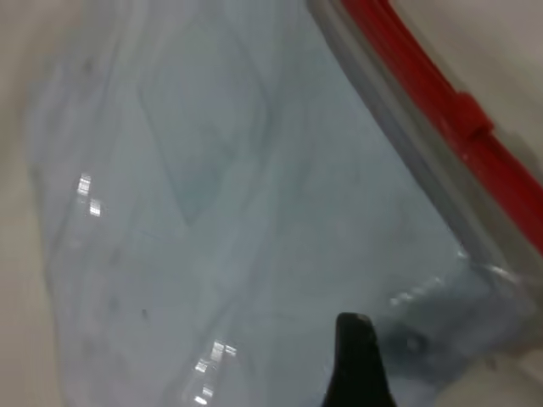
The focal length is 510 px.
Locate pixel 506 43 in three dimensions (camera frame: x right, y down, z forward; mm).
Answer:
(69, -48, 151)

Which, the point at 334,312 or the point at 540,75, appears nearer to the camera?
the point at 540,75

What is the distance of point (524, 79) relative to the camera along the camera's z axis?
145 millimetres

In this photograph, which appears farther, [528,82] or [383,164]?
[383,164]

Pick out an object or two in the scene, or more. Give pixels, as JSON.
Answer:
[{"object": "red zipper", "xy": [441, 110]}]

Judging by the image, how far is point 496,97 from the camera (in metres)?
0.149

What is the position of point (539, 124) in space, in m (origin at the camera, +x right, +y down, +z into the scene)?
(0.073, -0.023, 0.141)

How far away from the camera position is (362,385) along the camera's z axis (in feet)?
0.306

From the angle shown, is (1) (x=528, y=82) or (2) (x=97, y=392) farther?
(2) (x=97, y=392)

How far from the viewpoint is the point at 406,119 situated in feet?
0.546

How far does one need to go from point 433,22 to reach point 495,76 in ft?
0.098

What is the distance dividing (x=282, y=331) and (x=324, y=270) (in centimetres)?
2.7

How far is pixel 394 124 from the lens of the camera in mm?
169

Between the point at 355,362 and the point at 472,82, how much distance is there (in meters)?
0.096

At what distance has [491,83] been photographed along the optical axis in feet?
0.493

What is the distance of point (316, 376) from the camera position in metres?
0.171

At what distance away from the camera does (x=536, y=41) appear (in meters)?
0.145

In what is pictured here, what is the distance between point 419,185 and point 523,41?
49 mm
